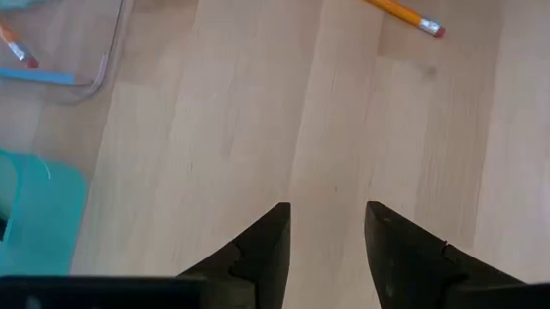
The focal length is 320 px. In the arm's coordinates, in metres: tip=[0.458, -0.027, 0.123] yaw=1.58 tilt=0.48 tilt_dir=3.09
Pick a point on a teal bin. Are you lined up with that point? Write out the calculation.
Teal bin: pixel (34, 189)
Where the gripper would land: (309, 211)
Offset right in the image ≈ -0.155 m
Offset up in the image ≈ 0.013 m
Image right, in the arm's axes = (cos(yaw), sin(yaw)) = (cos(1.58), sin(1.58)) = (-0.009, 1.000)
Image up, in the arm's axes = (-sin(yaw), cos(yaw)) = (-1.000, -0.009)
Move = offset right × image right + offset up × image up = -0.155 × (-0.009, 1.000) + 0.013 × (-1.000, -0.009) = (-0.012, -0.155) m
Target = tip + move = (0.458, -0.027) + (-0.012, -0.155) = (0.446, -0.182) m
Length of the move = √((-0.012)² + (-0.155)²) = 0.155 m
Lined up (within 0.02 m)? 0.155 ≥ 0.02, so no
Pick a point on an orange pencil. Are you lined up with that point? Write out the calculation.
Orange pencil: pixel (394, 10)
Where the gripper would land: (309, 211)
Offset right in the image ≈ 0.065 m
Offset up in the image ≈ 0.152 m
Image right, in the arm's axes = (cos(yaw), sin(yaw)) = (cos(1.58), sin(1.58)) = (-0.009, 1.000)
Image up, in the arm's axes = (-sin(yaw), cos(yaw)) = (-1.000, -0.009)
Move = offset right × image right + offset up × image up = 0.065 × (-0.009, 1.000) + 0.152 × (-1.000, -0.009) = (-0.153, 0.064) m
Target = tip + move = (0.458, -0.027) + (-0.153, 0.064) = (0.305, 0.037) m
Length of the move = √((-0.153)² + 0.064²) = 0.166 m
Lined up (within 0.02 m)? 0.166 ≥ 0.02, so no
